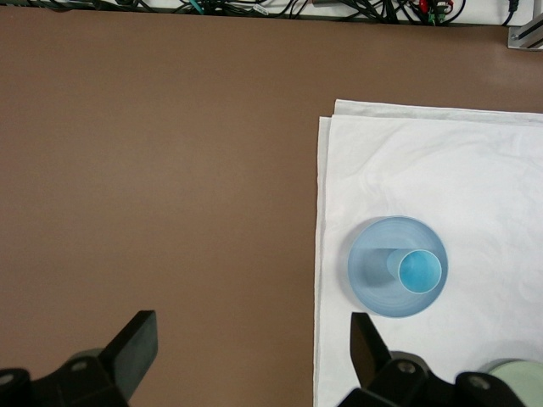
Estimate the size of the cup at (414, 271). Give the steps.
Actual size ~ 9.0 cm
Edges: (389, 271), (441, 271)
Size in the image = 441 - 389 = 52 px
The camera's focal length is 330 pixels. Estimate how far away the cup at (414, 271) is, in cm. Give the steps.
Distance = focal length * actual size / size in the image = 330 * 9.0 / 52 = 57.1 cm
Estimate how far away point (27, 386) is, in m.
0.099
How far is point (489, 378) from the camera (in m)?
0.096
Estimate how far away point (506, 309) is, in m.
0.652
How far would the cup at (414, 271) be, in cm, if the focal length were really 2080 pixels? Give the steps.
Distance = focal length * actual size / size in the image = 2080 * 9.0 / 52 = 360.0 cm
